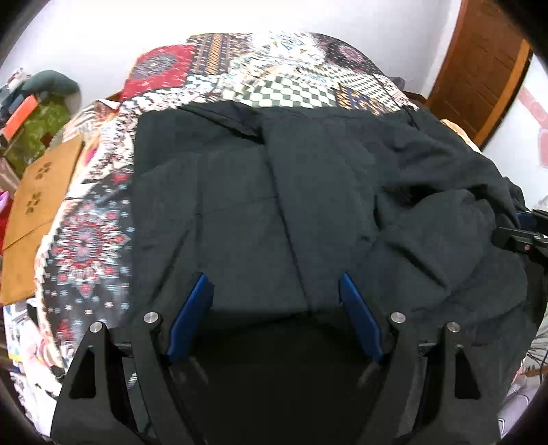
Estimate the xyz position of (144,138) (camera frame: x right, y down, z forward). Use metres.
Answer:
(-0.149, -0.094, 0.194)

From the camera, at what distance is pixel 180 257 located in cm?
12.9

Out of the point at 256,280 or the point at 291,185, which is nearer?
the point at 256,280

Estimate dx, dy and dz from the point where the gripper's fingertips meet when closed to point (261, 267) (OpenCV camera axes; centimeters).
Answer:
(-0.8, -0.5, 0.1)

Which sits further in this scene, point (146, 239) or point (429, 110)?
point (429, 110)

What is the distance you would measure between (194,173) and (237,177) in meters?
0.038

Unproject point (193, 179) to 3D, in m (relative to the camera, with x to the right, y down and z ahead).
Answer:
(-0.068, -0.034, 0.166)

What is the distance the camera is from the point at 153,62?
32.9cm

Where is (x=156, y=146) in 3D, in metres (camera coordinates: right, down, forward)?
(-0.128, -0.080, 0.193)

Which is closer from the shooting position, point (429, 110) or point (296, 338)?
point (296, 338)

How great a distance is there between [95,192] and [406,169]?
35.4 cm

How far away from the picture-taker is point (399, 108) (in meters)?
0.391

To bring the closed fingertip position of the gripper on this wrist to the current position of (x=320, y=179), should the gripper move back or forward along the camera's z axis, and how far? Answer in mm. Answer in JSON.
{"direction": "forward", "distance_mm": 33}

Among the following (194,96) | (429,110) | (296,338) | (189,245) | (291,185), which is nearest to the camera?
(296,338)

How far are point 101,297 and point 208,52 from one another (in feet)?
1.848

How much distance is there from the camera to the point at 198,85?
0.328 m

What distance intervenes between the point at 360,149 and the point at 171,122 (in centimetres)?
21.1

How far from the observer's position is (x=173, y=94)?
0.314m

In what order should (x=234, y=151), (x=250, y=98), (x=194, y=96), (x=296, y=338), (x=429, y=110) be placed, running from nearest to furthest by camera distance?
(x=296, y=338) < (x=234, y=151) < (x=250, y=98) < (x=194, y=96) < (x=429, y=110)

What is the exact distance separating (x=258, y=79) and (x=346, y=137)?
0.194m

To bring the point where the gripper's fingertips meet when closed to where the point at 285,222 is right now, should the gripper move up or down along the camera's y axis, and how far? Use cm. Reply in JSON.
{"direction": "up", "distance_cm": 3.4}

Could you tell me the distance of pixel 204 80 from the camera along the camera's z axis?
1.113 feet

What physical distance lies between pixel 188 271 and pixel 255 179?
0.091 meters

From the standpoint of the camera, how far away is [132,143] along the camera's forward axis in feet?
0.932

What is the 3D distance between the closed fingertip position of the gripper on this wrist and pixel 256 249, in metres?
0.021

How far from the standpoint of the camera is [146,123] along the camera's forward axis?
0.650ft

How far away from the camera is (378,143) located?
211 millimetres
